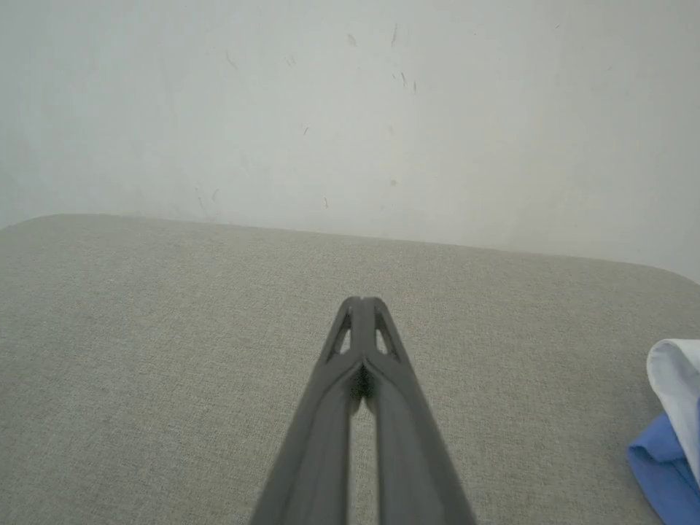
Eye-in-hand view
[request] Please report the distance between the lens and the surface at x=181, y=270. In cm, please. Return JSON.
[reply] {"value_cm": 43.1}
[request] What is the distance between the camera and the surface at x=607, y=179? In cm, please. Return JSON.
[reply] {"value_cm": 55.3}
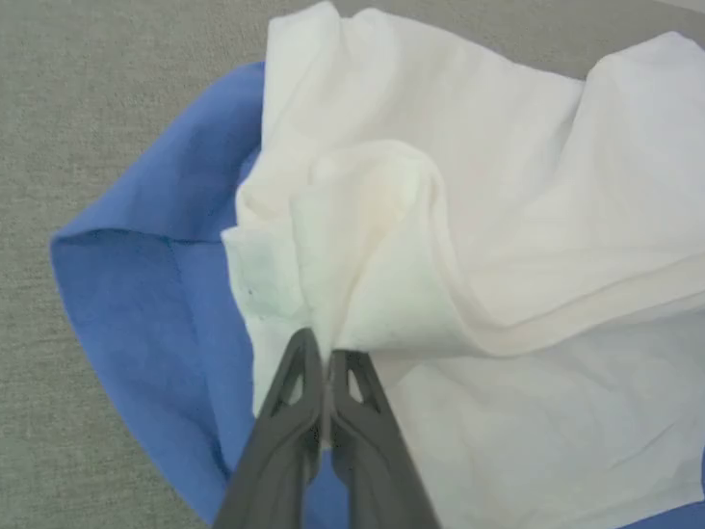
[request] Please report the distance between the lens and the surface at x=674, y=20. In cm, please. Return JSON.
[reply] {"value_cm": 44.3}
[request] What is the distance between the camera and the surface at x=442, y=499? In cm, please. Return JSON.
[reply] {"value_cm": 16.0}
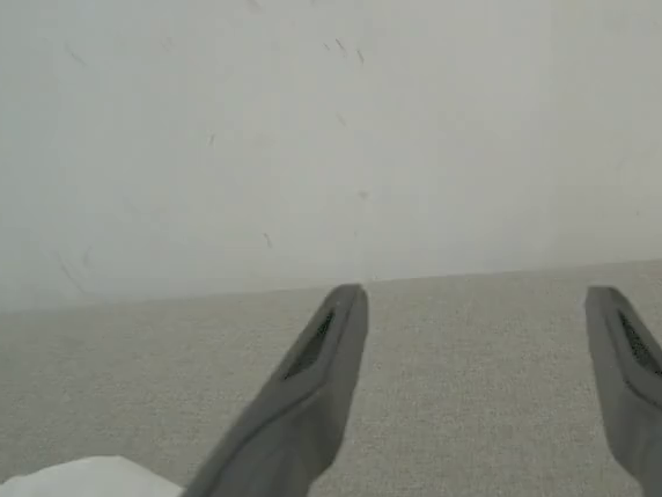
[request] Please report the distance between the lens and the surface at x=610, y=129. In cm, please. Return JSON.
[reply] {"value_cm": 57.4}
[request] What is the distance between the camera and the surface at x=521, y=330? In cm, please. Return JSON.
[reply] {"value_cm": 42.4}
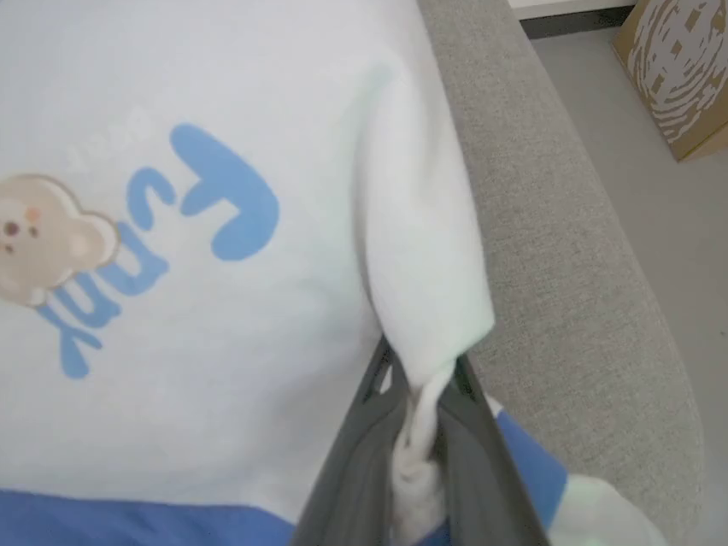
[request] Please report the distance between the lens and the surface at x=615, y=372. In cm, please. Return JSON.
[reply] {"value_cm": 16.4}
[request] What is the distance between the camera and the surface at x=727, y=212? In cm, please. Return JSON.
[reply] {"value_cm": 59.1}
